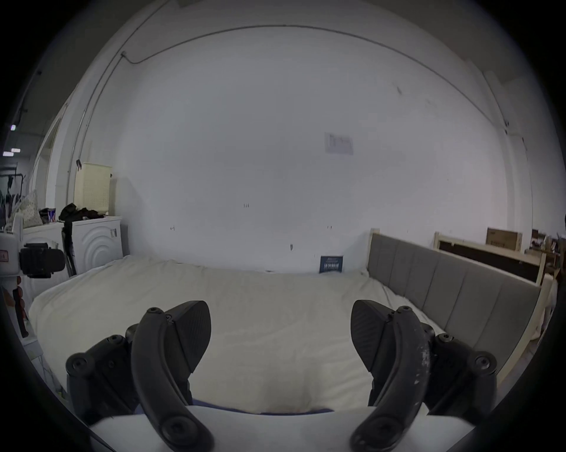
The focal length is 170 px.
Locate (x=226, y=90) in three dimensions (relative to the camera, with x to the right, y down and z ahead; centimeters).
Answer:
(-47.6, -114.4, 105.2)

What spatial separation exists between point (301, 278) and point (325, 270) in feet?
0.915

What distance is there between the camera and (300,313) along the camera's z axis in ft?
2.098

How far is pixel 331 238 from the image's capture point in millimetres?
1185

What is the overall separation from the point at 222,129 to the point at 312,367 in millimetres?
1474

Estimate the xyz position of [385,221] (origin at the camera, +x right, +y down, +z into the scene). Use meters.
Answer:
(0.819, -0.041, 1.177)

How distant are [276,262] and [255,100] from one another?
50.27 inches

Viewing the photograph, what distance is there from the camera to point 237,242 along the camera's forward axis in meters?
1.179

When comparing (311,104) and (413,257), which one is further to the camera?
(311,104)

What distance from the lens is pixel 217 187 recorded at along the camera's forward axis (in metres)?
1.145

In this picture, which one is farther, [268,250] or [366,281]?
[268,250]

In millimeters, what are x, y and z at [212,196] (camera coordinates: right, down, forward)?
(-516, -222, 1151)

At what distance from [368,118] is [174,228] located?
1.837 m

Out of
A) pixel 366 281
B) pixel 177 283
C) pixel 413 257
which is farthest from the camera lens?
pixel 366 281

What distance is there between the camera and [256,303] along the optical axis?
2.322ft

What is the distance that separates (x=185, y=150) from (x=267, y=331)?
1368 millimetres

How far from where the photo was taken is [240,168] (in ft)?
3.718

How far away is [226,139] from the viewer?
3.634ft

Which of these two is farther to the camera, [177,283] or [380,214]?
[380,214]

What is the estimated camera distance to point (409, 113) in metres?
1.067

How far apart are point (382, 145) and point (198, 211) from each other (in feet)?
5.114

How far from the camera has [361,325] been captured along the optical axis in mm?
81

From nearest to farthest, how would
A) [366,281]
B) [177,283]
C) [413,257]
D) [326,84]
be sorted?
[413,257] < [177,283] < [366,281] < [326,84]
